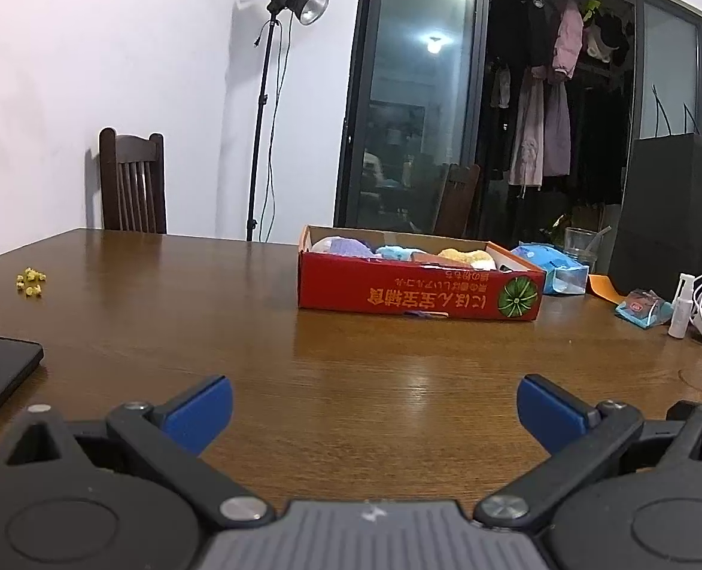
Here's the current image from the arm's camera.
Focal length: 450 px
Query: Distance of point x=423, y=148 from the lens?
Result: 7.2 feet
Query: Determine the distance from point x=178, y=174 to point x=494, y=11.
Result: 7.8 feet
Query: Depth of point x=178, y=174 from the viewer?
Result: 5.1 feet
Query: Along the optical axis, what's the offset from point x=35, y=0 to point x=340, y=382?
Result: -0.5 feet
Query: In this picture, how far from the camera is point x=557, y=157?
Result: 10.1 feet
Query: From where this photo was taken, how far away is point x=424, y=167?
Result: 7.4 feet
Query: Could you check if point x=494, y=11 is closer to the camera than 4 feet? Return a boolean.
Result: false
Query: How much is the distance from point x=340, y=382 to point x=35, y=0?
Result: 2.7 feet
